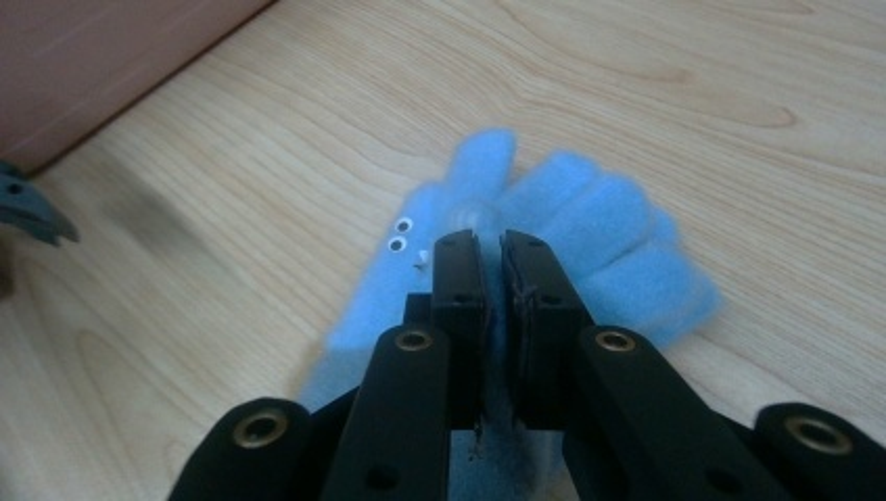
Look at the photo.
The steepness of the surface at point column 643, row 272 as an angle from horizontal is 23 degrees.
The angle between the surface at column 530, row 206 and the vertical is 79 degrees.
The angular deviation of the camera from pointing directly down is 29 degrees.
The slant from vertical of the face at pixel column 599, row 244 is 56 degrees.
